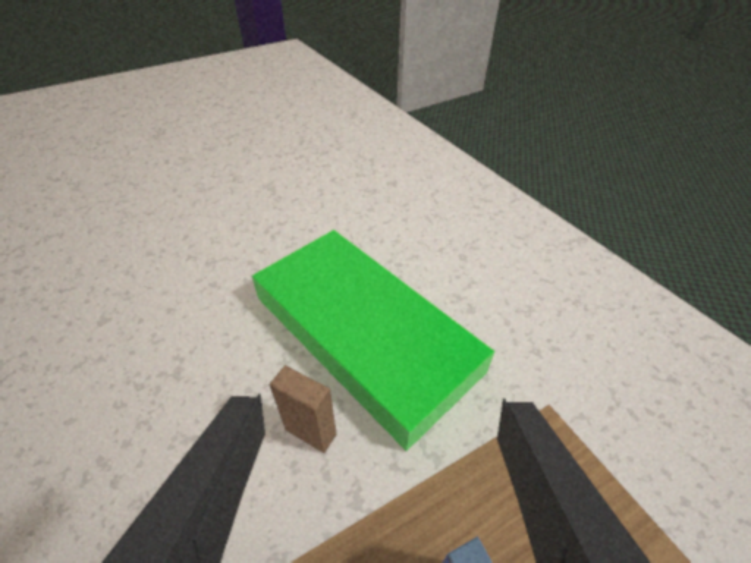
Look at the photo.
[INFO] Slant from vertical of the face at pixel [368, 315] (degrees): 90 degrees
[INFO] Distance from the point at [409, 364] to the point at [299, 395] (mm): 77mm
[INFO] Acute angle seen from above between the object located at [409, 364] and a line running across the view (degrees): 47 degrees
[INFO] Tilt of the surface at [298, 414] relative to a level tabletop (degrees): 90 degrees
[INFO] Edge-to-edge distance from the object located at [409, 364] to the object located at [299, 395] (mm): 24mm
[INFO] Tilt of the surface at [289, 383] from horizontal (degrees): 1 degree
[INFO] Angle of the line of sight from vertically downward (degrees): 43 degrees
